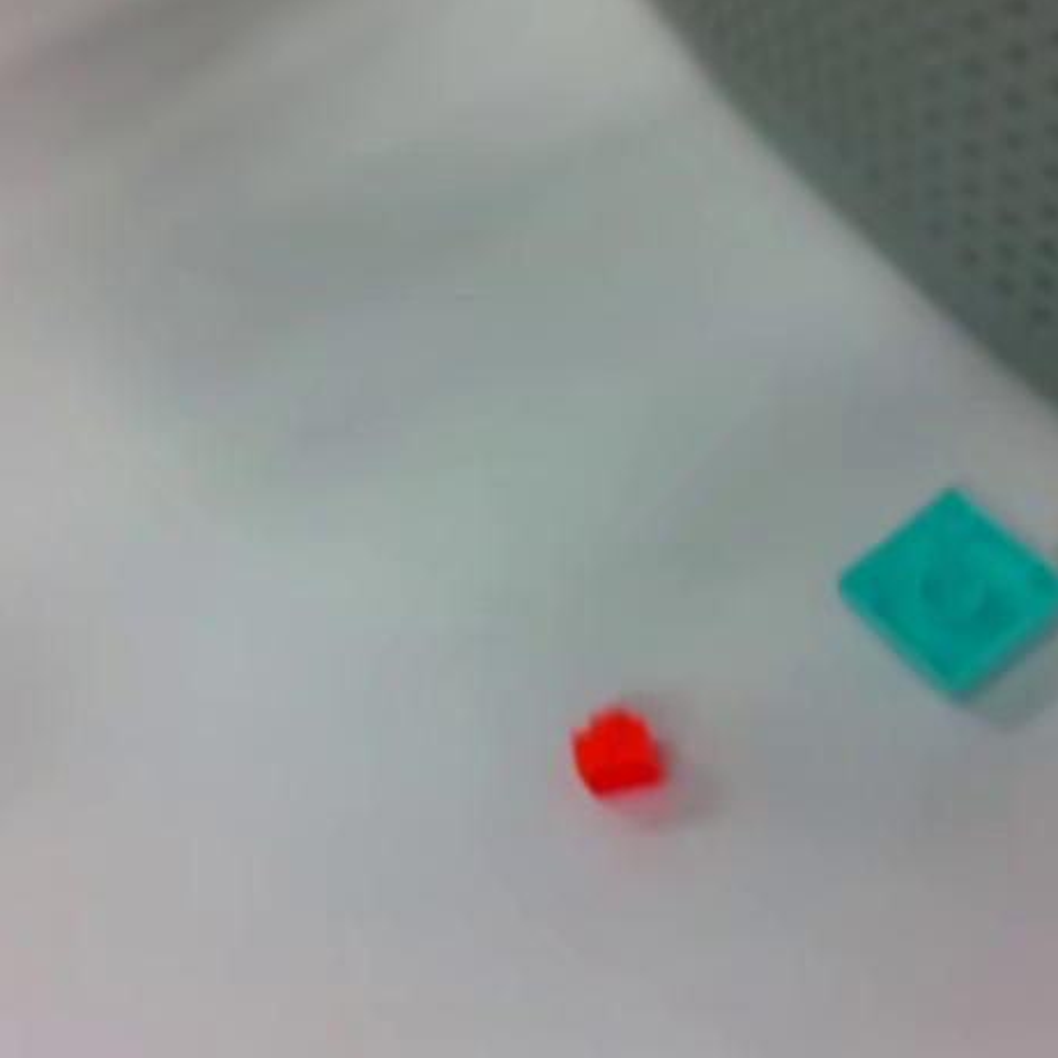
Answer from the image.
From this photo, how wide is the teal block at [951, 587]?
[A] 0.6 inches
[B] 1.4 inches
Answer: B
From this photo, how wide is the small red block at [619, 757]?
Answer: 0.7 inches
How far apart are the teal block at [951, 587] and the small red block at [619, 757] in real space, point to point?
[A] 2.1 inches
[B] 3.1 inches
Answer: B
